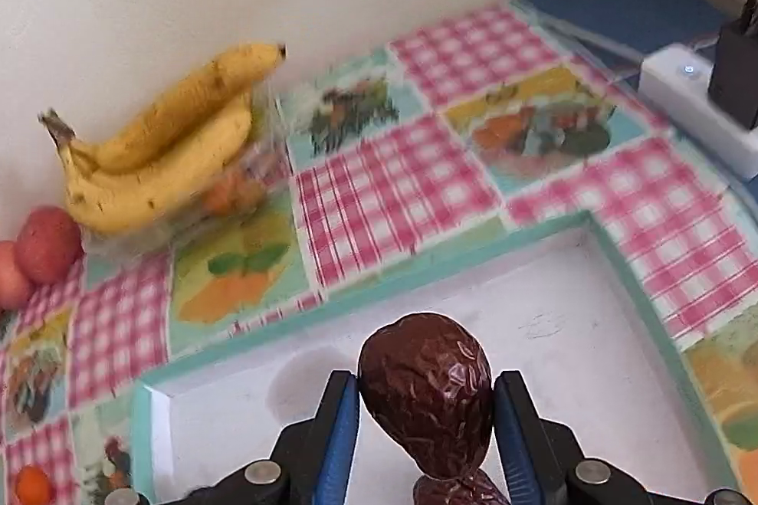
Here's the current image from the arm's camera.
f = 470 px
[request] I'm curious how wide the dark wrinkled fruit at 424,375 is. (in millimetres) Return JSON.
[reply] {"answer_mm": 42}
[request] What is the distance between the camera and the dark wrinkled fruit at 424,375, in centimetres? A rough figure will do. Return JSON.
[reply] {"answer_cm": 11}
